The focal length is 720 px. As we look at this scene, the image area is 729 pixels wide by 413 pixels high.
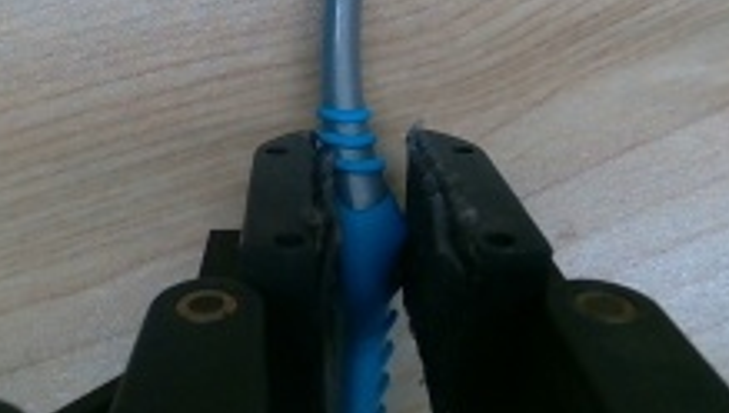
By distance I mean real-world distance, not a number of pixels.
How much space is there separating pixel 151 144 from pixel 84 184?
0.47 inches

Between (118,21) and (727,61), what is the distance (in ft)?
0.304

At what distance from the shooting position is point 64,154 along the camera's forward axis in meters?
0.106

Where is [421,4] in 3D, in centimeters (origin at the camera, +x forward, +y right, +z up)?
(10.8, 0.8, 3.1)

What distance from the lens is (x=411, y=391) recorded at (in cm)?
11.2

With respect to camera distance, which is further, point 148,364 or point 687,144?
point 687,144

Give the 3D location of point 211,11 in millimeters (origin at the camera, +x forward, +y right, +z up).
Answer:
(106, -23, 30)

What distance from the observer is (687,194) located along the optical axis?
0.115 metres

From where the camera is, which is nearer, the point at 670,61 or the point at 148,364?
the point at 148,364

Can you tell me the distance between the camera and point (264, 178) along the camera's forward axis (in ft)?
0.268

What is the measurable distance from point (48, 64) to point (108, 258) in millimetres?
31

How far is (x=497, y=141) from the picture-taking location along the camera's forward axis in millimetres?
112

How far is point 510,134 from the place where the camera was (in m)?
0.112

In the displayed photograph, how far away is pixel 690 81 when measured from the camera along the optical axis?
113mm

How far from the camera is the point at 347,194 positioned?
0.089m
